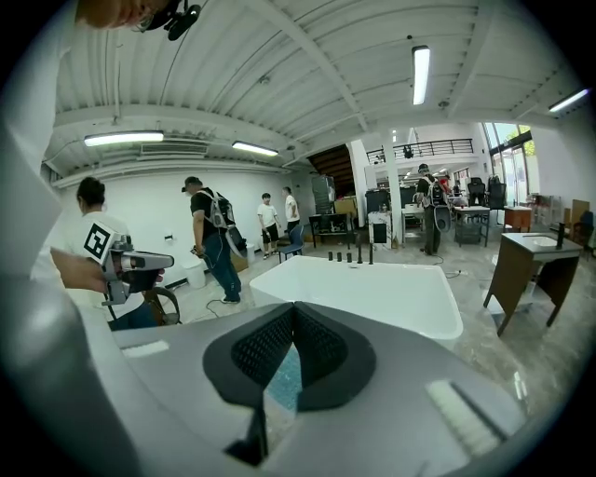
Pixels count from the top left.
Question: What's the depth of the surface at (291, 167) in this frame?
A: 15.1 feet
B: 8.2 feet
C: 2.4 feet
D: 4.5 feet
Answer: A: 15.1 feet

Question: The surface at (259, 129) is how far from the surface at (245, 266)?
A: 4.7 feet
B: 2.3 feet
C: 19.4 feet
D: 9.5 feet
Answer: D: 9.5 feet

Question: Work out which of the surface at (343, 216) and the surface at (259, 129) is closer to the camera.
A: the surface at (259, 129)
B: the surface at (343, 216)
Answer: A: the surface at (259, 129)

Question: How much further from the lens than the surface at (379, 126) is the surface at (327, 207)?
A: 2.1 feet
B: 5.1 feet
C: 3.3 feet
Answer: B: 5.1 feet

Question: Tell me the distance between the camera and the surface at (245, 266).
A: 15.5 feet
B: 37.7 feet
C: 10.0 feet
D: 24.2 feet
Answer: C: 10.0 feet

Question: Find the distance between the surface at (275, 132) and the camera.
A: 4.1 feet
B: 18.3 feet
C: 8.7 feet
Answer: C: 8.7 feet

